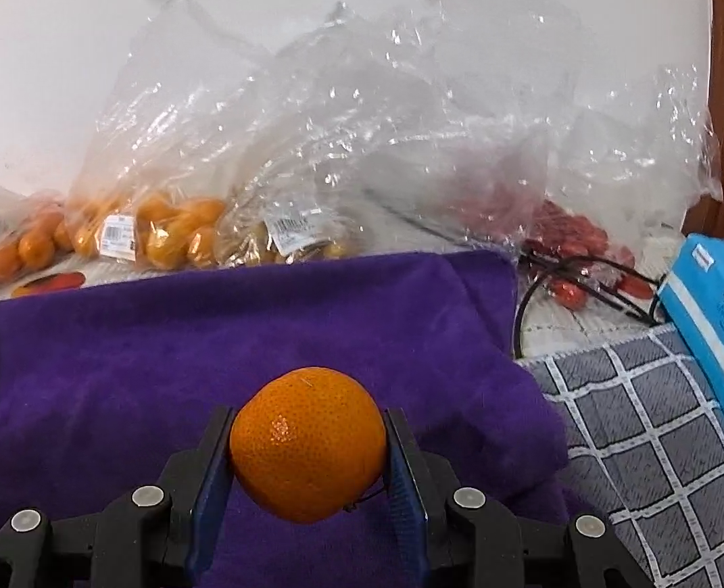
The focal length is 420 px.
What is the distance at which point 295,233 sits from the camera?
286 millimetres

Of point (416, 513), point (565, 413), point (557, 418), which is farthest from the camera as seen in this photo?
point (565, 413)

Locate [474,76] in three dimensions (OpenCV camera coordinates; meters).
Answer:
(0.057, -0.105, 0.178)

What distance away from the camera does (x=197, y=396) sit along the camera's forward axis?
0.203 meters

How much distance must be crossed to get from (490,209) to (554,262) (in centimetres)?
6.1

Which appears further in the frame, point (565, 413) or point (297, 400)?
point (565, 413)

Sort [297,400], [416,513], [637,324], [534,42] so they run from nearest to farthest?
[416,513] → [297,400] → [534,42] → [637,324]

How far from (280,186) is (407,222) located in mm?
91

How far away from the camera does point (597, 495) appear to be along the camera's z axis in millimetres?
148

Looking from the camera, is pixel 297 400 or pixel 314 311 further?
pixel 314 311

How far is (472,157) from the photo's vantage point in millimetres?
236

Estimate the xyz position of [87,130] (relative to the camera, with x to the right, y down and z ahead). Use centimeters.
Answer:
(-27.7, -17.6, 33.9)

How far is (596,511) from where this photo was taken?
14.0 centimetres

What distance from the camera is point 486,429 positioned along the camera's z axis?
0.164m

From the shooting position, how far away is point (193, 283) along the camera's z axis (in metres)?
0.240

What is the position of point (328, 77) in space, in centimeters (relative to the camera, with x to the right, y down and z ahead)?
(-2.0, -15.2, 26.3)

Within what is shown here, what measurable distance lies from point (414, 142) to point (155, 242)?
205 millimetres

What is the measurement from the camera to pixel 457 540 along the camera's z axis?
0.066m

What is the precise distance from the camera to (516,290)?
260 mm

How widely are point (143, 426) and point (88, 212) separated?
0.253 meters

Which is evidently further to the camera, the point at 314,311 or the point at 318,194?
the point at 318,194

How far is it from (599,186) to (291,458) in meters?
0.335

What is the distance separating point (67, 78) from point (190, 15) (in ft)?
0.657
